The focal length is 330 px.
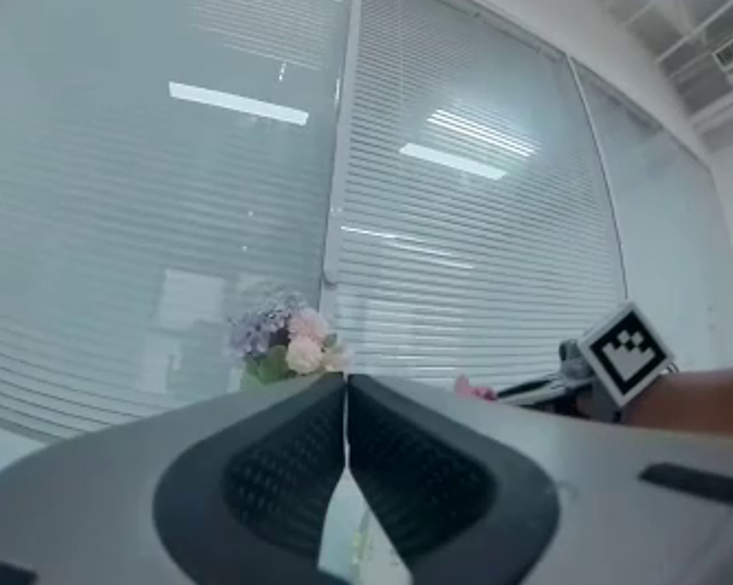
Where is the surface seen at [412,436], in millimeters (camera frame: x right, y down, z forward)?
(12, 39, 89)

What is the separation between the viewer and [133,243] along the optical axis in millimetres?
519

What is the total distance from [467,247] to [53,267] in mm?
887

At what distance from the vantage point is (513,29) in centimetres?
109.4

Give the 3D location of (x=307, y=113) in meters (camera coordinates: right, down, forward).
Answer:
(-0.135, -0.405, 0.671)

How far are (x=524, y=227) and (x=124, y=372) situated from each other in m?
1.013

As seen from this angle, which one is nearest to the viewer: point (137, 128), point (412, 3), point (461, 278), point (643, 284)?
point (137, 128)

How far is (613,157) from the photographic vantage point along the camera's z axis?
3.964 ft

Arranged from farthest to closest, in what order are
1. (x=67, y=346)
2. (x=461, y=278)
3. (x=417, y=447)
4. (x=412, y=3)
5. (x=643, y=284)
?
(x=643, y=284) → (x=412, y=3) → (x=461, y=278) → (x=67, y=346) → (x=417, y=447)

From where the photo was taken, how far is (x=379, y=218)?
0.717 m

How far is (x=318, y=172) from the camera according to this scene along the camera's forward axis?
668 mm

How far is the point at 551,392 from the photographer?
29.1cm

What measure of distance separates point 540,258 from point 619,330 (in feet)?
2.379

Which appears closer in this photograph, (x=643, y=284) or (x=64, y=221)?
(x=64, y=221)

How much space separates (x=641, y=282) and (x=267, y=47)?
1.547 metres

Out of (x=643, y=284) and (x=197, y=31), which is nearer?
(x=197, y=31)

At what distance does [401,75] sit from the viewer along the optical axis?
2.640ft

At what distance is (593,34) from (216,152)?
7.769 feet

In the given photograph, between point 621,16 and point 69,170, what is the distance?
363.7 cm

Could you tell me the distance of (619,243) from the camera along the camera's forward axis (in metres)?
1.100

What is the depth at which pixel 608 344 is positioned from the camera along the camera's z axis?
25.9 centimetres

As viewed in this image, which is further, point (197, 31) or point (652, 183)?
point (652, 183)

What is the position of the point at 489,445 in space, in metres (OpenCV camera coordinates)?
(0.029, 0.037, 0.076)
